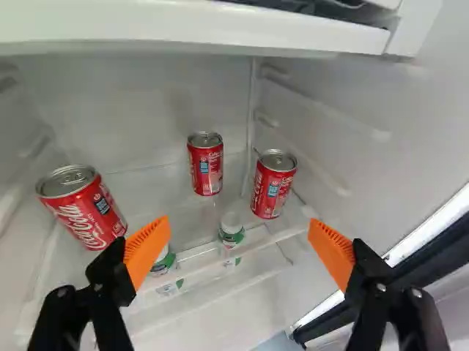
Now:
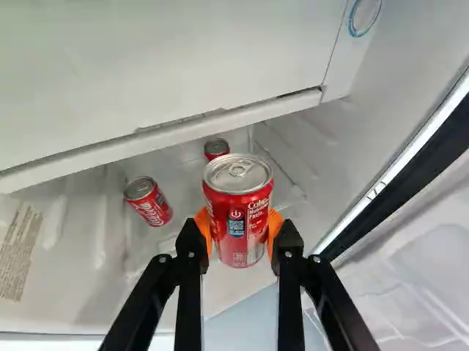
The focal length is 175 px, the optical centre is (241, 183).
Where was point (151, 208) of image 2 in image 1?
[82, 216]
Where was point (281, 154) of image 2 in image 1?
hidden
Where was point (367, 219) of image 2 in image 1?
[434, 259]
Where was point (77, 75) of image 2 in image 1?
out of view
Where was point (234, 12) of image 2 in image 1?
out of view
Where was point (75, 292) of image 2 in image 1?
out of view
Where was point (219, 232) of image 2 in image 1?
moved
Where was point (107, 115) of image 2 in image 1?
out of view
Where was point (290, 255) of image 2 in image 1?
on the gripper
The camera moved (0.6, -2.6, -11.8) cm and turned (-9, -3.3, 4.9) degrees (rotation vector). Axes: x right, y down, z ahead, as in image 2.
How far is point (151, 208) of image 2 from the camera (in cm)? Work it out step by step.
In image 1: (82, 216)
Lens distortion: small
Without the rotation = (82, 216) rotated by (9, 3.3, -4.9) degrees = (105, 199)
Shift in x = 105 - 151 = -46 px
Pixels from centre = 105 - 241 = -136 px
Depth = (focal length * move right - pixels from centre * move ahead) / shift = (175 * 0.6 - (-136) * (-11.8)) / (-46) = (105 - 1604.8) / (-46) = -1499.8 / (-46) = 32.6 cm
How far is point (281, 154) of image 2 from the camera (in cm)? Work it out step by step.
In image 1: hidden, so can't triangulate
Estimated depth: about 44.1 cm
